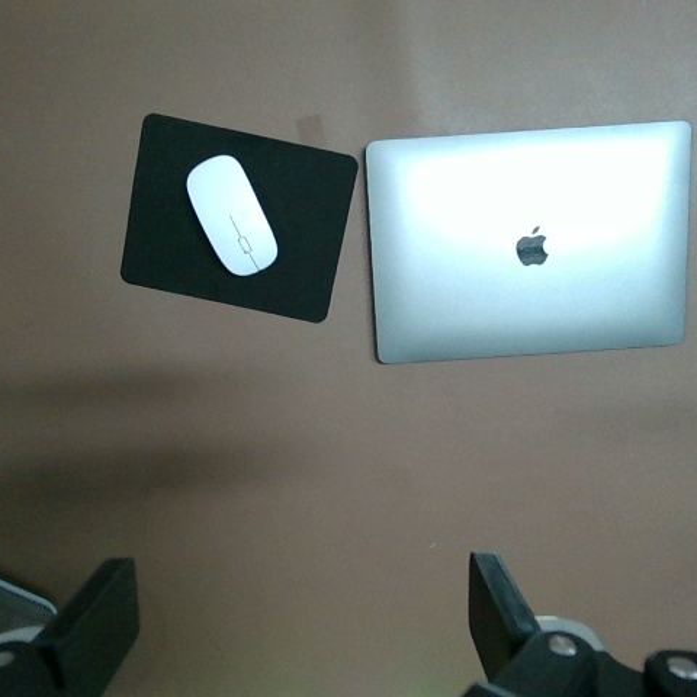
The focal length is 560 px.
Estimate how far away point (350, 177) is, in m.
0.533
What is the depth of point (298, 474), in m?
0.585
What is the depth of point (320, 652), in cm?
62.0
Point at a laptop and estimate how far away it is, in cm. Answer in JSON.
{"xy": [529, 243], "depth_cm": 53.6}
